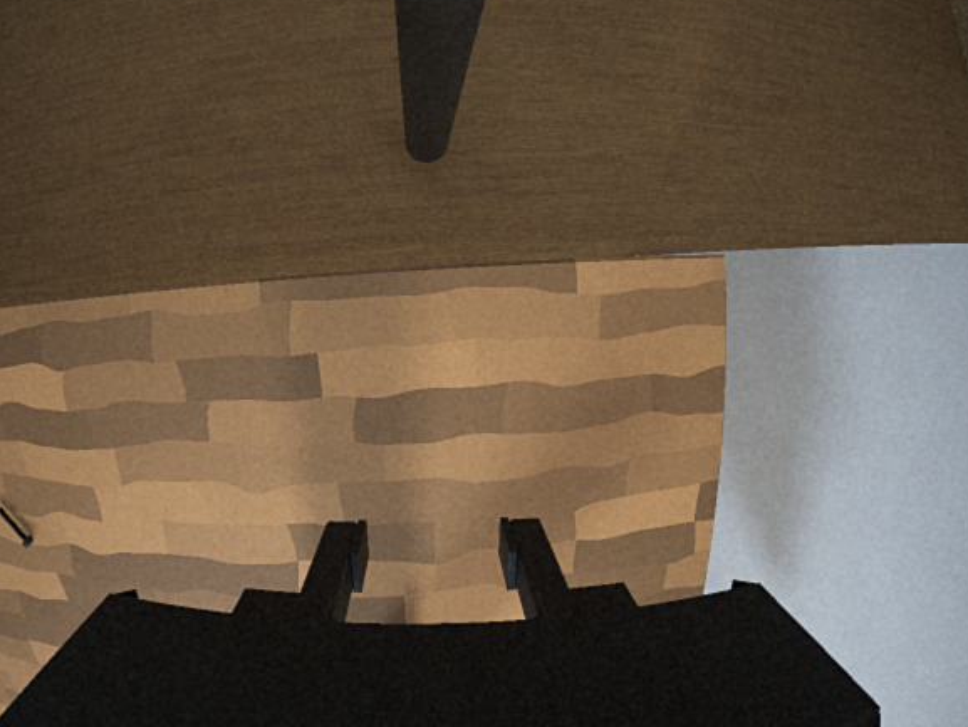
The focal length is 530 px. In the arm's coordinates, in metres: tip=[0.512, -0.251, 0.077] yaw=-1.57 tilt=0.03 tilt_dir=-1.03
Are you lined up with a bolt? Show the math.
Bolt: at (15, 528)
Going straight down, the gripper lands at: (424, 409)
Error right in the image ≈ -0.287 m
Error up in the image ≈ -0.090 m
Image right, in the arm's axes = (cos(yaw), sin(yaw)) = (cos(-1.57), sin(-1.57)) = (0.001, -1.000)
Image up, in the arm's axes = (-sin(yaw), cos(yaw)) = (1.000, 0.001)
Move = error right * image right + error up * image up = -0.287 * (0.001, -1.000) + (-0.090) * (1.000, 0.001) = (-0.090, 0.287) m
Goal = tip + move = (0.512, -0.251) + (-0.090, 0.287) = (0.422, 0.036) m
Length of the move = sqrt((-0.090)^2 + 0.287^2) = 0.301 m
Lined up (within 0.02 m)? 0.301 >= 0.02, so no
